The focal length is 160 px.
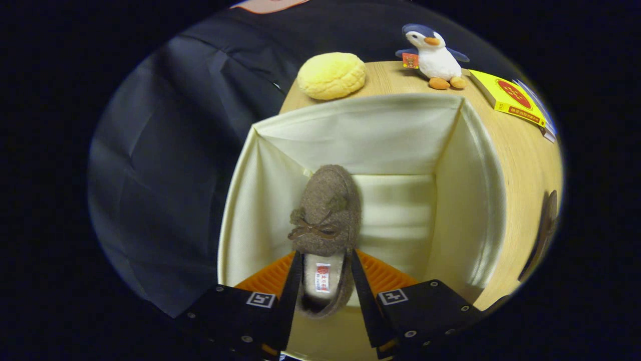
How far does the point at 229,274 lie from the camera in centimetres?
12.5

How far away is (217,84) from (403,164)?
0.739 metres

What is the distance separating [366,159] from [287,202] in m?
0.122

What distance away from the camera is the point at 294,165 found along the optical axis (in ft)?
0.752

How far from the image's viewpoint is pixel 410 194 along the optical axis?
0.232m

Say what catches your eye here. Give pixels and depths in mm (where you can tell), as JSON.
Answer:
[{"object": "plush penguin", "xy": [434, 55]}, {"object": "open cream fabric storage box", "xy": [396, 130]}, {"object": "yellow book", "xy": [508, 98]}, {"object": "wooden table", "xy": [521, 165]}, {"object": "brown felt shoe", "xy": [328, 213], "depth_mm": 168}, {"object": "yellow bun-shaped cushion", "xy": [331, 75], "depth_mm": 258}]

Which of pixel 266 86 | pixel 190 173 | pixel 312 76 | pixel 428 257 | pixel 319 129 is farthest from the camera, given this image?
pixel 266 86

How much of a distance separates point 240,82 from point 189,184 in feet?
1.700

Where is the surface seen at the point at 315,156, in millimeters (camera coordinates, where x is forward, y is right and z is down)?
(214, -13, -46)

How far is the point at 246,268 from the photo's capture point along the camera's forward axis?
0.142 m

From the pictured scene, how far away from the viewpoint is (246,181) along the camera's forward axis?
0.158 m

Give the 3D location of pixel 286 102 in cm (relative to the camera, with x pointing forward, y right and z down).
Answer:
(42.2, -11.6, -29.2)

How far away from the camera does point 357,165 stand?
23.1 centimetres

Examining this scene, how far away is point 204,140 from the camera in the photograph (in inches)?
18.72

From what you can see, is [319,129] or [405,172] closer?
[319,129]

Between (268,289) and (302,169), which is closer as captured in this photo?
(268,289)

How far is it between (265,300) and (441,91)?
478 mm

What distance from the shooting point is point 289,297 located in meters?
0.074
